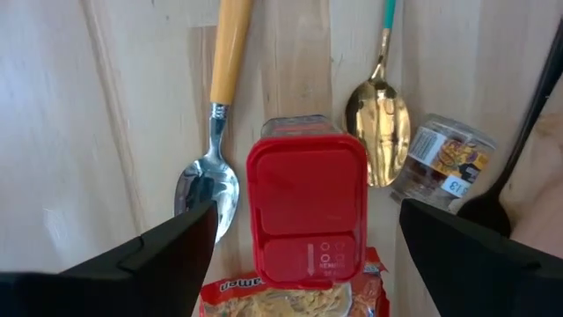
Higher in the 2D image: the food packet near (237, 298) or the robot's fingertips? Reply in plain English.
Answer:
In the 2D image, the robot's fingertips appear higher than the food packet near (237, 298).
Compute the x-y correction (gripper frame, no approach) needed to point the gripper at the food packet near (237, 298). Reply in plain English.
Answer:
The alignment correction needed for the food packet near (237, 298) in the gripper's frame is 4.1 centimetres to the left and 9.6 centimetres down.
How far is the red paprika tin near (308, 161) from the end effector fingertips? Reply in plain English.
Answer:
The gap between the jaw tips and the red paprika tin is about 1.9 centimetres.
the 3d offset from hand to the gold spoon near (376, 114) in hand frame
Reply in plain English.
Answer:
The move that takes the tool tip to the gold spoon near (376, 114), in its own frame, is 4.2 centimetres to the right, 2.5 centimetres up and 6.6 centimetres forward.
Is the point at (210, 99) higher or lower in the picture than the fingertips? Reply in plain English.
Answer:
In the picture, the point at (210, 99) appears higher than the fingertips.
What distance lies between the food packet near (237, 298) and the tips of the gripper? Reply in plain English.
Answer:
The food packet near (237, 298) lies roughly 11.7 centimetres from the fingertips.
